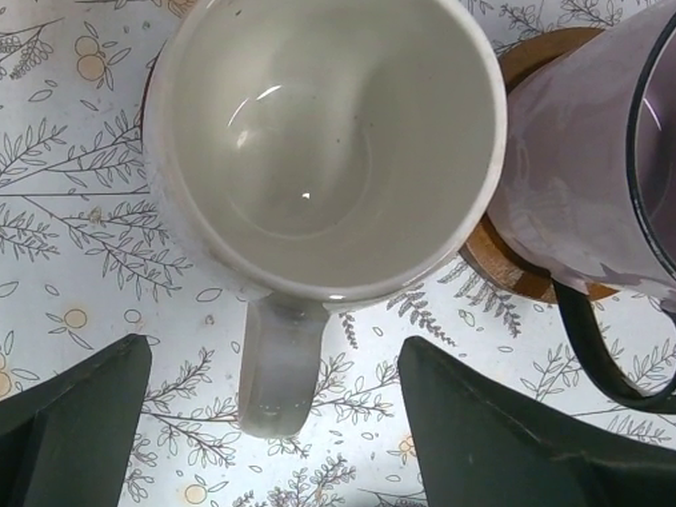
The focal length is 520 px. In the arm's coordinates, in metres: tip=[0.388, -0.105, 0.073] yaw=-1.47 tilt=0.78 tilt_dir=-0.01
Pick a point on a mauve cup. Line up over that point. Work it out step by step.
Mauve cup: at (600, 202)
Going straight down, the gripper lands at: (273, 347)
Offset right in the picture ≈ 0.083 m
Offset up in the picture ≈ 0.041 m
Picture right, in the arm's axes = (cos(yaw), sin(yaw)) = (cos(-1.47), sin(-1.47)) = (0.101, -0.995)
Picture up, in the arm's axes = (-sin(yaw), cos(yaw)) = (0.995, 0.101)
Move = offset right × picture right + offset up × picture up = 0.083 × (0.101, -0.995) + 0.041 × (0.995, 0.101) = (0.049, -0.078) m
Goal = tip + move = (0.388, -0.105) + (0.049, -0.078) = (0.437, -0.183) m
Length of the move = √(0.049² + (-0.078)²) = 0.092 m
Lined up to begin with (within 0.02 m)? 0.092 ≥ 0.02, so no
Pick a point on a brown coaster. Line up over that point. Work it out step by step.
Brown coaster: at (486, 251)
Going straight down, the gripper lands at: (273, 347)
Offset right in the picture ≈ 0.090 m
Offset up in the picture ≈ 0.025 m
Picture right, in the arm's axes = (cos(yaw), sin(yaw)) = (cos(-1.47), sin(-1.47)) = (0.101, -0.995)
Picture up, in the arm's axes = (-sin(yaw), cos(yaw)) = (0.995, 0.101)
Move = offset right × picture right + offset up × picture up = 0.090 × (0.101, -0.995) + 0.025 × (0.995, 0.101) = (0.034, -0.087) m
Goal = tip + move = (0.388, -0.105) + (0.034, -0.087) = (0.422, -0.192) m
Length of the move = √(0.034² + (-0.087)²) = 0.093 m
Lined up to begin with (within 0.02 m)? 0.093 ≥ 0.02, so no
